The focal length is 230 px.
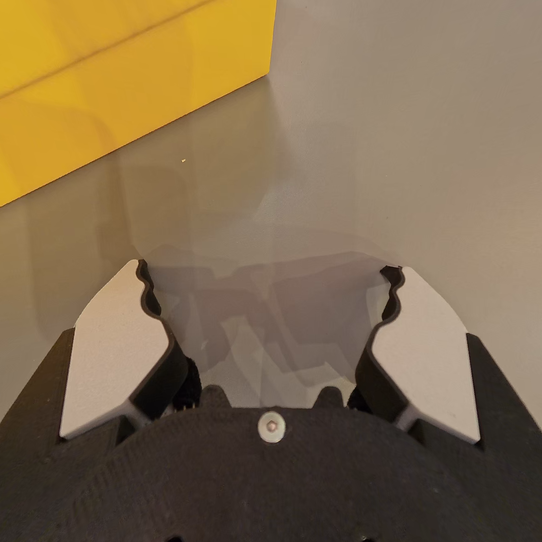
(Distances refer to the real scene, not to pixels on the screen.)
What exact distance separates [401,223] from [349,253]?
3.8 centimetres

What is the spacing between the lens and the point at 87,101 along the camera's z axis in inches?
4.12

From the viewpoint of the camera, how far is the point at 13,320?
12.7 cm

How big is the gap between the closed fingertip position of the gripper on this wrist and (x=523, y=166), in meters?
0.169

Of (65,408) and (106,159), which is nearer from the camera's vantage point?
(65,408)

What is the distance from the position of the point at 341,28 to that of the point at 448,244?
16.0cm

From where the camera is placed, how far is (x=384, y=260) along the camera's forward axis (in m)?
0.136

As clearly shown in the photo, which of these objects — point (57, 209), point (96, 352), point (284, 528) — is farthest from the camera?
point (57, 209)

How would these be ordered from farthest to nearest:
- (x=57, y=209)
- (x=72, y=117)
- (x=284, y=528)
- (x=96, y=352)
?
1. (x=57, y=209)
2. (x=72, y=117)
3. (x=96, y=352)
4. (x=284, y=528)

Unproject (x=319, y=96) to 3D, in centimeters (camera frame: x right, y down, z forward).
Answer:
(3.1, -11.4, 14.8)

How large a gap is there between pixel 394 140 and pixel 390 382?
0.486 feet

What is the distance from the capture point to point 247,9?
0.105 meters

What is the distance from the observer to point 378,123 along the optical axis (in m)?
0.146

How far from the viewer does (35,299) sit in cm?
12.9

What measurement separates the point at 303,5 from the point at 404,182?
0.461 ft

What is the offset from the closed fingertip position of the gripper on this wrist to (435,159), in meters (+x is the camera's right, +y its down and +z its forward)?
(0.104, -0.061, 0.000)

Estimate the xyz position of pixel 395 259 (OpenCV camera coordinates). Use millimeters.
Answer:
(74, -7, 136)

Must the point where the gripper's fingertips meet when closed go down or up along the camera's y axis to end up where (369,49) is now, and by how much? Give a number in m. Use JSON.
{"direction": "up", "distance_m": 0.139}

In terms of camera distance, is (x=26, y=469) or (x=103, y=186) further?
(x=103, y=186)

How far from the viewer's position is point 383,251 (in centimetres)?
13.6

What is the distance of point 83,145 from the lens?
0.124 metres

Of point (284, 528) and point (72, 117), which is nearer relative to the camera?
point (284, 528)

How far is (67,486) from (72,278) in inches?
4.76

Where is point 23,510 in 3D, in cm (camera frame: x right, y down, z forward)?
(-4.5, 4.3, 4.1)

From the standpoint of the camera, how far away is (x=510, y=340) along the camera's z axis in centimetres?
13.1

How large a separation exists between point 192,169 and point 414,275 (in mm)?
136

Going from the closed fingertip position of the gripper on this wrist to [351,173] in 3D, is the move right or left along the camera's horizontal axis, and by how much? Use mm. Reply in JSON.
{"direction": "right", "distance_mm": 50}
